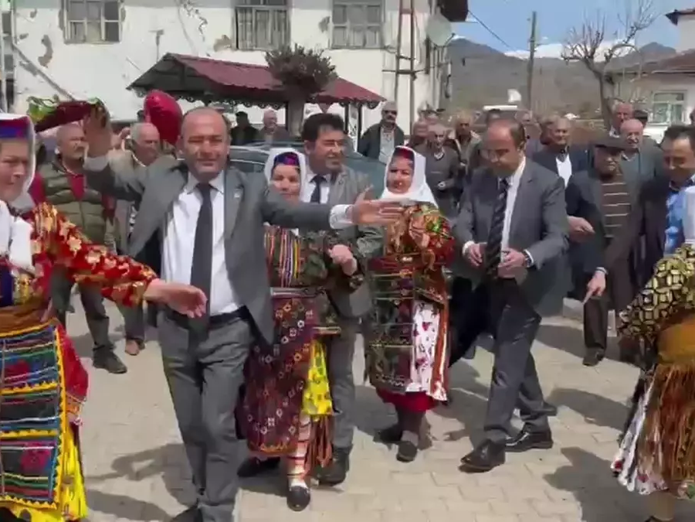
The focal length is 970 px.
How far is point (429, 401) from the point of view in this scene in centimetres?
543

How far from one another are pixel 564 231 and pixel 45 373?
285cm

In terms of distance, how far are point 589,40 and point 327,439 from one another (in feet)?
117

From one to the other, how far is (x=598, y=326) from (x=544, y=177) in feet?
9.98

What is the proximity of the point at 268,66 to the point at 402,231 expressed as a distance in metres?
14.1

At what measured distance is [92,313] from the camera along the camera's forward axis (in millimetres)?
7396

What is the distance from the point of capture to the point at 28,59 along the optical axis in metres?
20.1

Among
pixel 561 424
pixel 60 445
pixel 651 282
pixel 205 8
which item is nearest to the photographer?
pixel 60 445

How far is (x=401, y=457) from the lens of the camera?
549cm

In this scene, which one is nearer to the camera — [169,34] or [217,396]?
[217,396]

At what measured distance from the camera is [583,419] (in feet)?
21.1

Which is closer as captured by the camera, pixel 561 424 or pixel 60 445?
pixel 60 445

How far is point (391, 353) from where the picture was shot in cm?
539

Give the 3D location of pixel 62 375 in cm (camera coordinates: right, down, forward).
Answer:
(-102, 41, 347)

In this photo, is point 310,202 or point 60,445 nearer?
point 60,445

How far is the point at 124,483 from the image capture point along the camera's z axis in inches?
198

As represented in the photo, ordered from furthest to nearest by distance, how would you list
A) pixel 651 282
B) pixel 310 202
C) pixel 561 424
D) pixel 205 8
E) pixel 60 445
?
pixel 205 8 → pixel 561 424 → pixel 310 202 → pixel 651 282 → pixel 60 445

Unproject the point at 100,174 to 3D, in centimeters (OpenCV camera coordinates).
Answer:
(-110, -39, 432)

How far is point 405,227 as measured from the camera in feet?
17.0

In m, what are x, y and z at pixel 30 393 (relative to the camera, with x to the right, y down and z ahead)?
(-1.11, 0.46, 3.36)

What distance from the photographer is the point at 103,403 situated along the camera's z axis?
6.50 meters

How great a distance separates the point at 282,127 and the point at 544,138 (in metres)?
8.31

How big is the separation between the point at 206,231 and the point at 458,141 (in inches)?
287
